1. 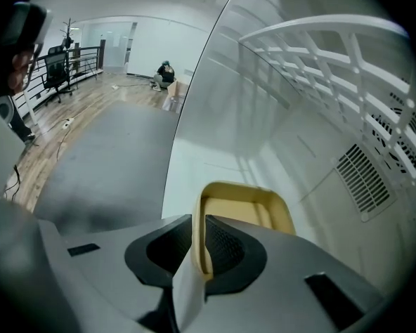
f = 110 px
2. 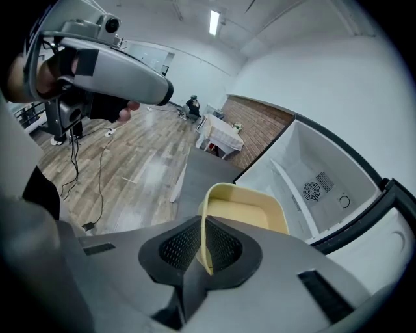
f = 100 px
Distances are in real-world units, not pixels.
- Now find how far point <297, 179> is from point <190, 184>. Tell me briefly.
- They're about 54.4 cm apart.
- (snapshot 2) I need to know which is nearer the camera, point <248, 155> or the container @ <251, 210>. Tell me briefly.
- The container @ <251, 210> is closer.
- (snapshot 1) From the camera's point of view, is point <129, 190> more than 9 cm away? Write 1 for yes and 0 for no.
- 1
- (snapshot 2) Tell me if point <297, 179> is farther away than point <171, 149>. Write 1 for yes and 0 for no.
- 0
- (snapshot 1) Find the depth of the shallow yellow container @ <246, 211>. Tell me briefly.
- I'd say 16.5 cm.
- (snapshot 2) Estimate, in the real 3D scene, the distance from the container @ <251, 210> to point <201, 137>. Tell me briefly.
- Close to 138.5 cm.
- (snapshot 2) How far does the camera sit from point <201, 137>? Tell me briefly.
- I'd say 142.5 cm.
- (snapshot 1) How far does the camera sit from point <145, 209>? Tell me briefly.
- Point <145, 209> sits about 17.6 cm away.
